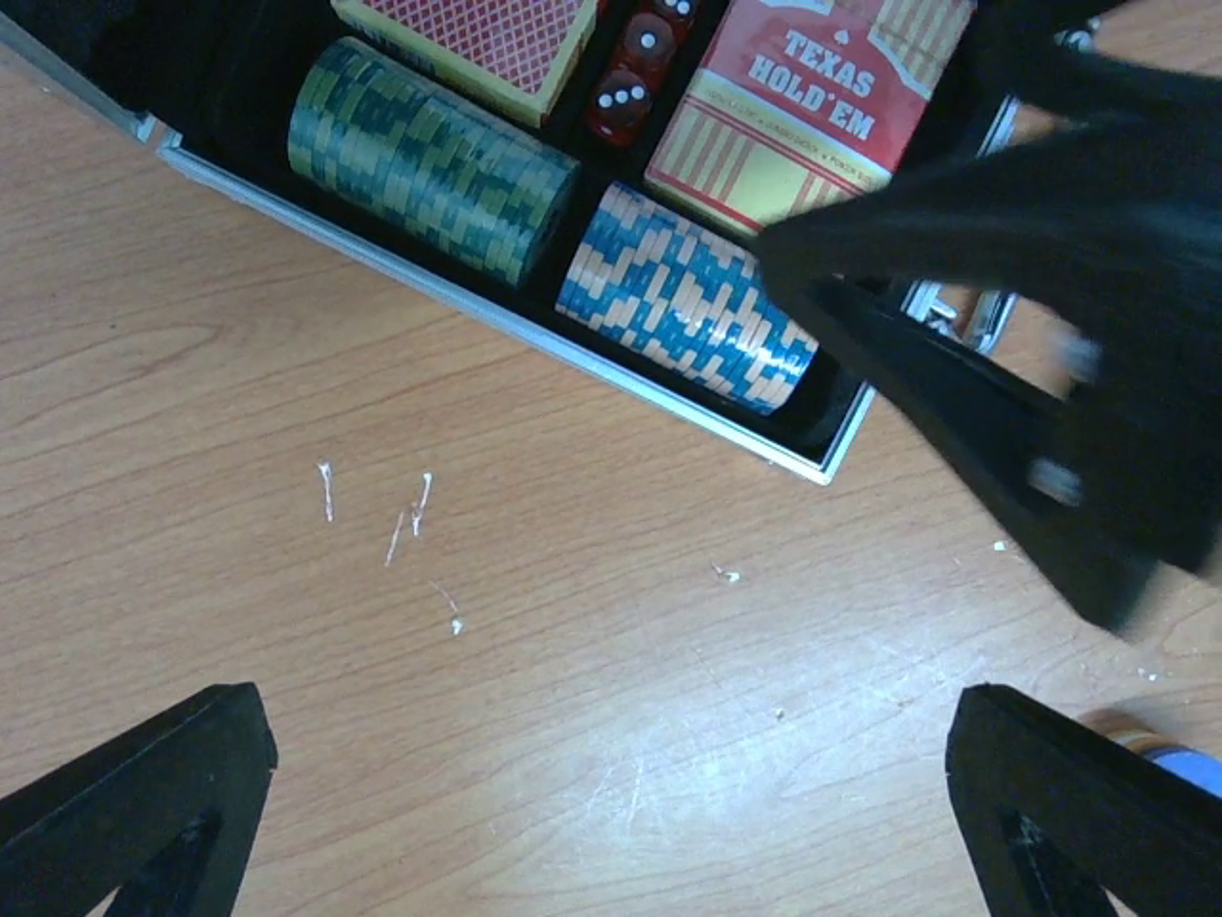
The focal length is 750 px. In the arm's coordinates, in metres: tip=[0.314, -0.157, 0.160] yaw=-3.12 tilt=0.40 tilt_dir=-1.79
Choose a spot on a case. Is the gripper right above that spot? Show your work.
Case: at (210, 67)
Where the gripper would land: (564, 548)
Gap right in the image ≈ -0.091 m
Gap up in the image ≈ 0.130 m
Image right, in the arm's axes = (cos(yaw), sin(yaw)) = (cos(-3.12), sin(-3.12)) = (-1.000, -0.022)
Image up, in the arm's axes = (-sin(yaw), cos(yaw)) = (0.022, -1.000)
Move = gap right × image right + gap up × image up = -0.091 × (-1.000, -0.022) + 0.130 × (0.022, -1.000) = (0.094, -0.128) m
New position = tip + move = (0.314, -0.157) + (0.094, -0.128) = (0.408, -0.285) m
Distance to move = √(0.094² + (-0.128)²) = 0.159 m
Lined up (within 0.02 m)? 0.159 ≥ 0.02, so no
